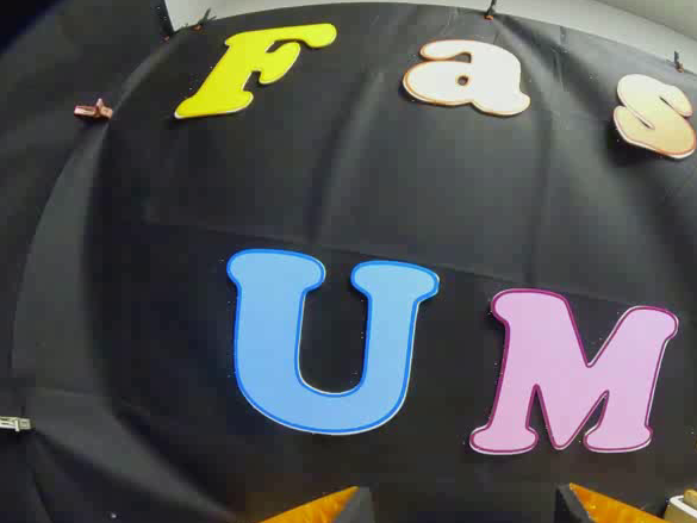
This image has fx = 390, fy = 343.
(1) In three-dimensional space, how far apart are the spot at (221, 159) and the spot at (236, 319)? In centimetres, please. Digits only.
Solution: 34.4
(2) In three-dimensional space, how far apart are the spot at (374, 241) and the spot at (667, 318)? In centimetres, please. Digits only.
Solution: 51.7
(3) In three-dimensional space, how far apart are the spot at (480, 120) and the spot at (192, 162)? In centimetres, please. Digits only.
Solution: 54.6
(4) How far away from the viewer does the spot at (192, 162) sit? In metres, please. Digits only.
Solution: 0.688
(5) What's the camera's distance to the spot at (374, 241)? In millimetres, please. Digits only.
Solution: 591
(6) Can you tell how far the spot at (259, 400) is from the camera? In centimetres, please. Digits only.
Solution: 55.0
